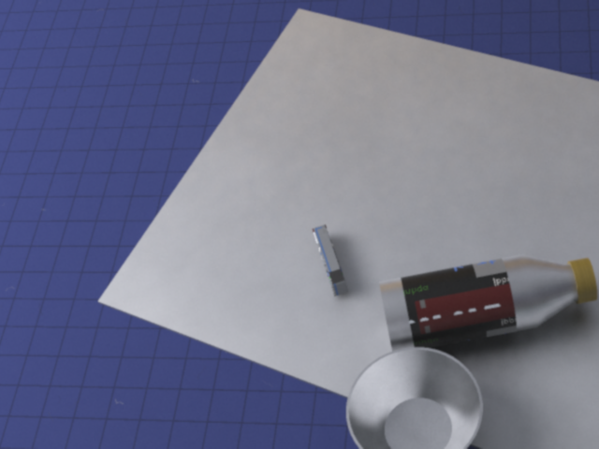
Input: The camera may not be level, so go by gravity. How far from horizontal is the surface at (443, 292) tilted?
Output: around 8°
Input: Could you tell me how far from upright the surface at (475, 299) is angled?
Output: around 61°
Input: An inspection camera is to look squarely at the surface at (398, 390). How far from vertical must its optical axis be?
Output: around 56°
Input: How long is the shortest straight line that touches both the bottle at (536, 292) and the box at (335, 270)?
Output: around 0.031 m
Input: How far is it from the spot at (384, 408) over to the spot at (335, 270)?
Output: around 0.113 m
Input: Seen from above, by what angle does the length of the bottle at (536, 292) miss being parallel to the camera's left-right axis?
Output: around 6°
